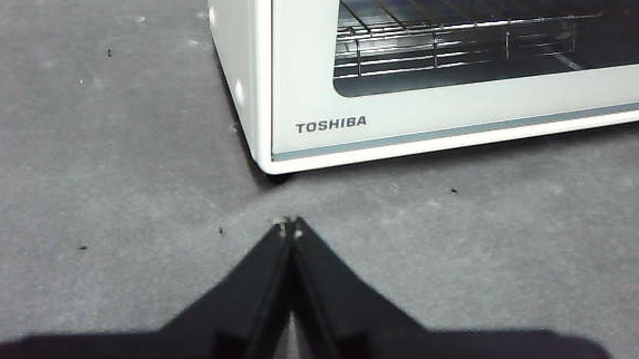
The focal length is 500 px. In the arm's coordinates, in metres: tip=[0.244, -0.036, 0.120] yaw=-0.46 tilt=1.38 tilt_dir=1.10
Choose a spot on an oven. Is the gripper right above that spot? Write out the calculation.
Oven: pixel (370, 103)
Where the gripper would land: below the image
Gap right in the image ≈ 0.044 m
Gap up in the image ≈ 0.155 m
Image right, in the arm's axes = (cos(yaw), sin(yaw)) = (cos(-0.46), sin(-0.46)) = (0.896, -0.444)
Image up, in the arm's axes = (-sin(yaw), cos(yaw)) = (0.444, 0.896)
Move = gap right × image right + gap up × image up = 0.044 × (0.896, -0.444) + 0.155 × (0.444, 0.896) = (0.108, 0.119) m
New position = tip + move = (0.244, -0.036) + (0.108, 0.119) = (0.352, 0.083) m
Length of the move = √(0.108² + 0.119²) = 0.161 m
Lined up (within 0.02 m)? 0.161 ≥ 0.02, so no
